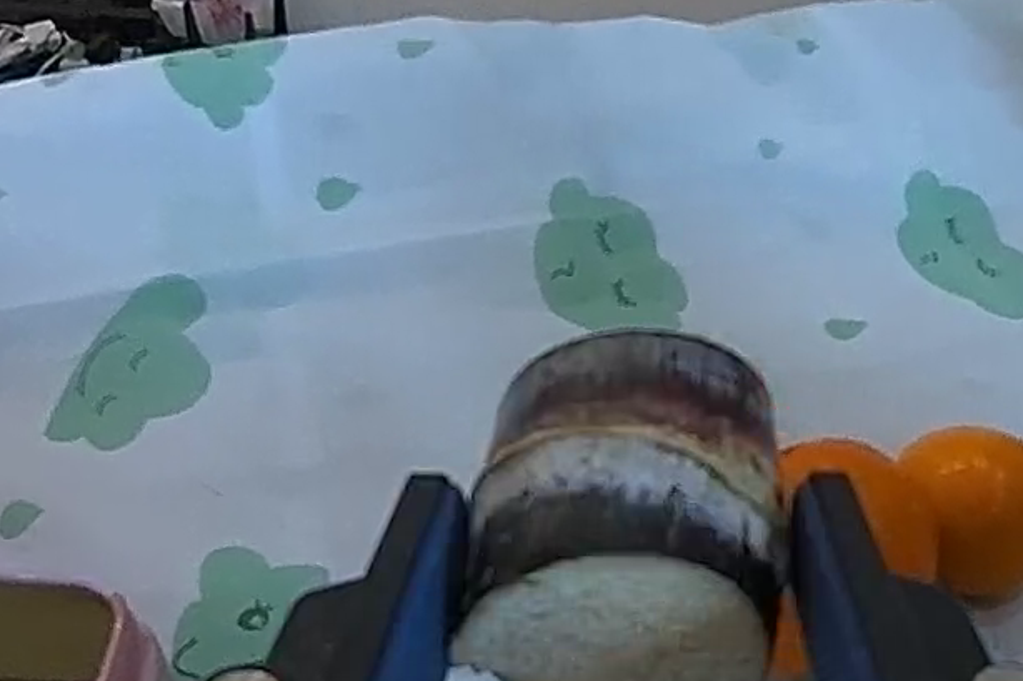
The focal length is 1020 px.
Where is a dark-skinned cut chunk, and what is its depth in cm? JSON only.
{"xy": [620, 550], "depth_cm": 9.9}
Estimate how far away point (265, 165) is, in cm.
31.1
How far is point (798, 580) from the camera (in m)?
0.11
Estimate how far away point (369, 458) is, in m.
0.24
